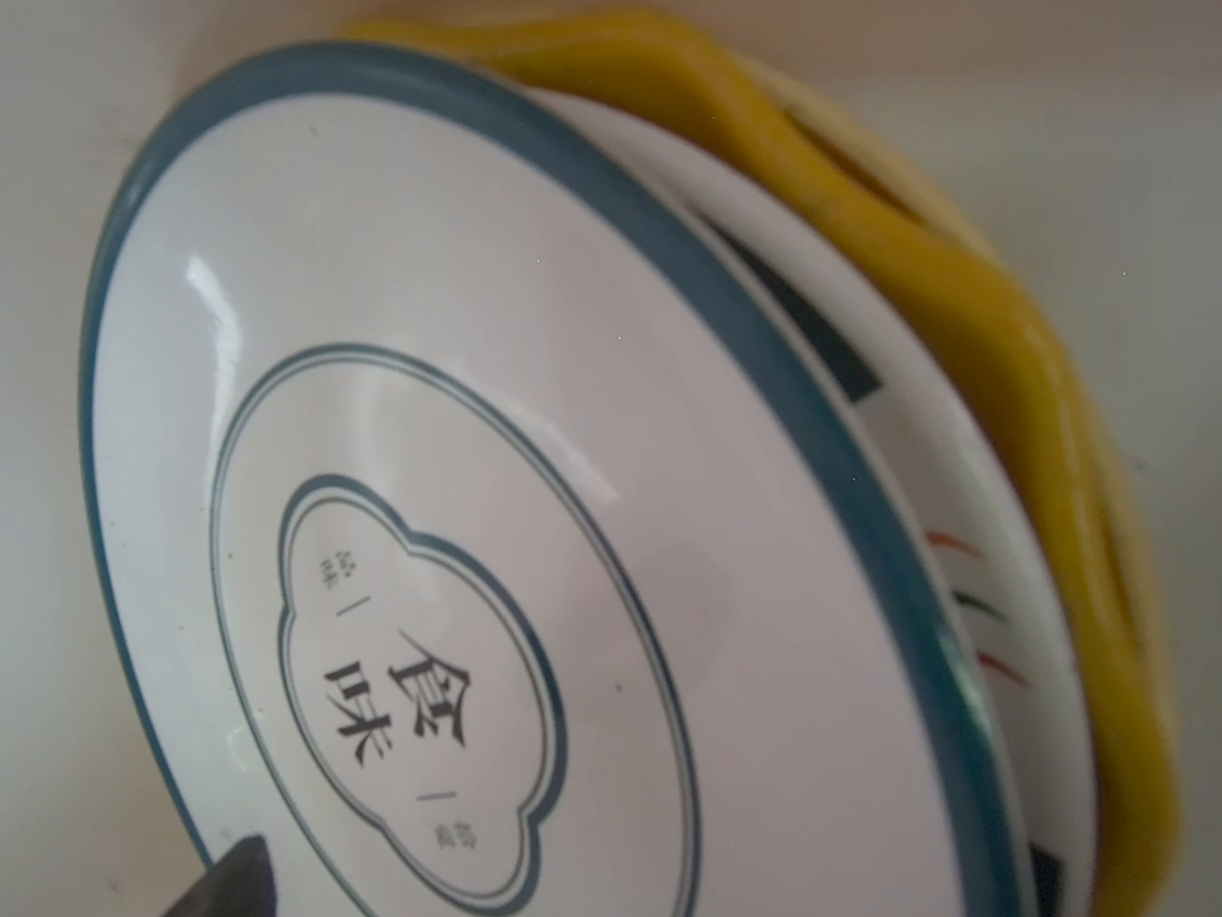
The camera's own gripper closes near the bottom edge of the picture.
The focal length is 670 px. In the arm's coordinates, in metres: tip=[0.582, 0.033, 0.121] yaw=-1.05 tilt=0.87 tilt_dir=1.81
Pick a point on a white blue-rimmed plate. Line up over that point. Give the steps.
White blue-rimmed plate: at (466, 580)
Spot straight below the gripper: (578, 848)
Offset right in the image ≈ -0.018 m
Offset up in the image ≈ 0.036 m
Image right, in the arm's axes = (cos(yaw), sin(yaw)) = (cos(-1.05), sin(-1.05)) = (0.498, -0.867)
Image up, in the arm's axes = (-sin(yaw), cos(yaw)) = (0.867, 0.498)
Move = offset right × image right + offset up × image up = -0.018 × (0.498, -0.867) + 0.036 × (0.867, 0.498) = (0.022, 0.034) m
Target = tip + move = (0.582, 0.033) + (0.022, 0.034) = (0.604, 0.067) m
Length of the move = √(0.022² + 0.034²) = 0.040 m
Lined up to begin with (within 0.02 m)? 0.040 ≥ 0.02, so no
